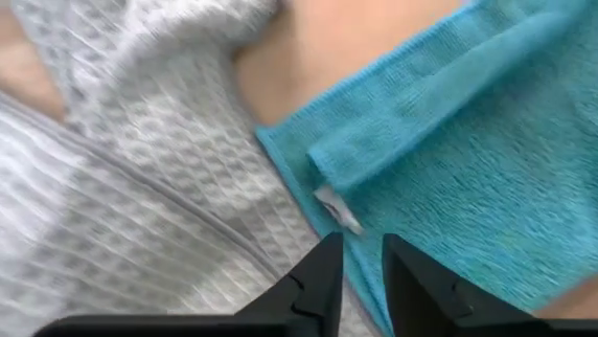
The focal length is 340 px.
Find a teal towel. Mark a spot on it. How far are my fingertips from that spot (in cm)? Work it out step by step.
Where the fingertips would meet: at (368, 251), depth ≈ 11.0 cm
Teal towel: at (486, 145), depth ≈ 18.1 cm
Ahead = object depth − fingertip depth = 18.1 − 11.0 = 7.1 cm
Right of the fingertips ≈ 7.0 cm
Down from the fingertips ≈ -4.4 cm
Total distance = √(ahead² + right² + down²) = √(7.1² + 7.0² + (-4.4)²) = 10.9 cm
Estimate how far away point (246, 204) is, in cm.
16.1
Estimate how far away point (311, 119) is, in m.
0.17
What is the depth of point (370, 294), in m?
0.17
